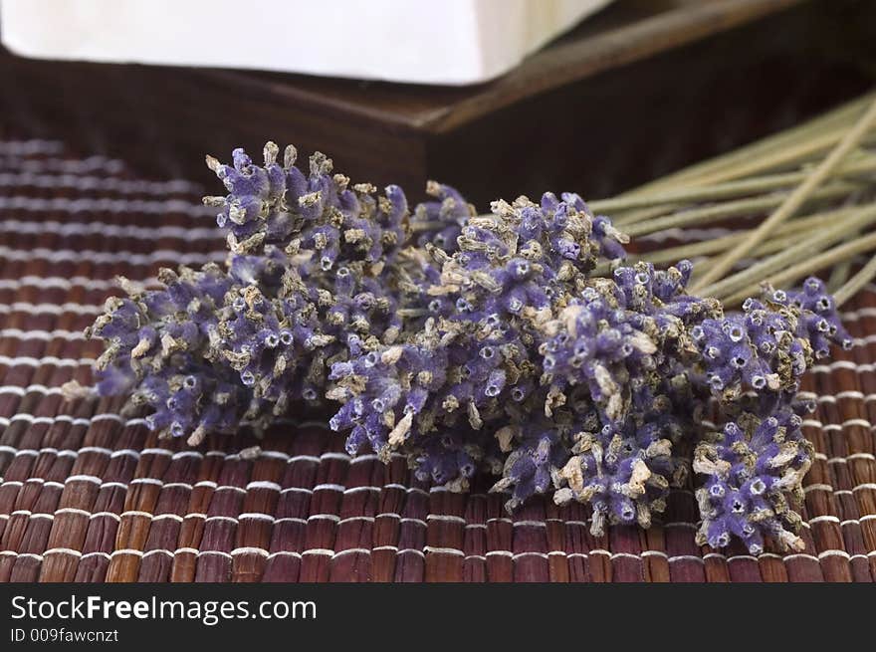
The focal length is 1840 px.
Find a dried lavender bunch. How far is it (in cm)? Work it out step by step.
Position in the image: (478, 345)
Edges: (125, 286), (800, 411)
Span in pixels = √((800 - 125)² + (411 - 286)²) = 686 px
Physical span ≈ 8.0 cm
Depth = focal length × physical span / span in pixels = 1840 × 8.0 / 686 = 21.5 cm
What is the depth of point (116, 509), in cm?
22.4
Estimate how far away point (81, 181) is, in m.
0.31
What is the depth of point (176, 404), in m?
0.22
